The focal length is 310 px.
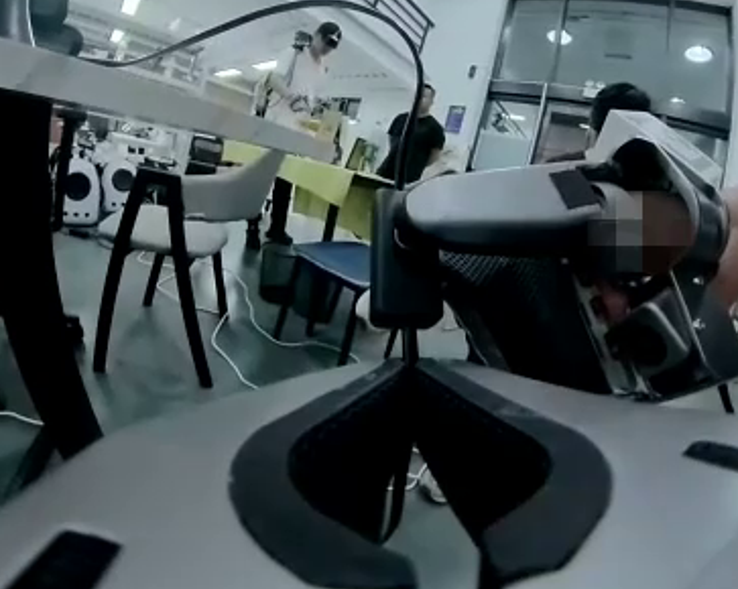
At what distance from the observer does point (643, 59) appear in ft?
7.586

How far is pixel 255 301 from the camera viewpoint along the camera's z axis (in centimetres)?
150.8

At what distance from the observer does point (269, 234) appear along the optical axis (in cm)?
246.8

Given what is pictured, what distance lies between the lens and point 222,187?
2.403 feet

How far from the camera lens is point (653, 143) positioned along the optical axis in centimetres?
9.6

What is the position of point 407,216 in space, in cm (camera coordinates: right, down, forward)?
(1.4, -2.9, 11.2)

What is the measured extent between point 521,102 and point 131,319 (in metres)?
4.851

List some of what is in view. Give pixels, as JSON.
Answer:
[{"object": "black cord", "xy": [318, 3]}]

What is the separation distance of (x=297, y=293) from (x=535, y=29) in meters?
5.048

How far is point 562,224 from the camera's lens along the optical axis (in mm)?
99

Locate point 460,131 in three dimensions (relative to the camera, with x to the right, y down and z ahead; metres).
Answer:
(1.334, -2.375, 3.931)

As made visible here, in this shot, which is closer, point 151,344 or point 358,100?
point 151,344

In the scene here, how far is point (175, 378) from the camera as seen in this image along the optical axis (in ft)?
3.031

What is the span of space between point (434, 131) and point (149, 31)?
2910 millimetres

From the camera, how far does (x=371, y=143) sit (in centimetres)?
158.1

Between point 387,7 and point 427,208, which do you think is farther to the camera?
point 387,7

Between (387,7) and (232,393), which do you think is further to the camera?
(387,7)

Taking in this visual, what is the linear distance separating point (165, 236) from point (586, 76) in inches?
193.76
